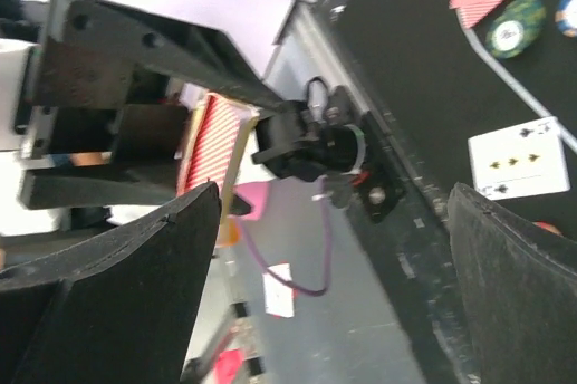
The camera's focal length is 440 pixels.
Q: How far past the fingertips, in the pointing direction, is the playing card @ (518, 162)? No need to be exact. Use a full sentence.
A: The remaining forward travel before the fingers are even with the playing card @ (518, 162) is 15 centimeters.
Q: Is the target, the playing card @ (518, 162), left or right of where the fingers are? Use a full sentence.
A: Aligning the TCP with the playing card @ (518, 162) requires a shift to the right.
